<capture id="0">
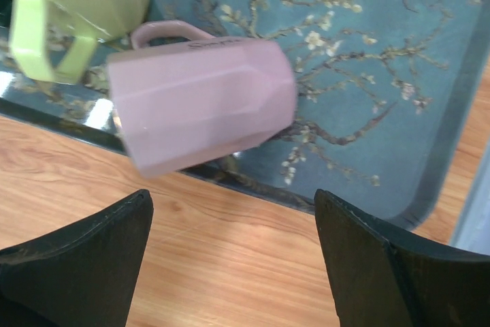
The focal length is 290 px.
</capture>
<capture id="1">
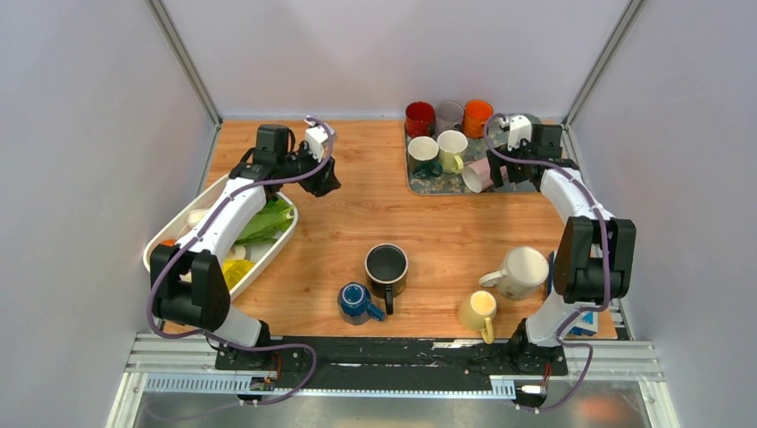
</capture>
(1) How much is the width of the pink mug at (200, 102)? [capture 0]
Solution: 11.1 cm
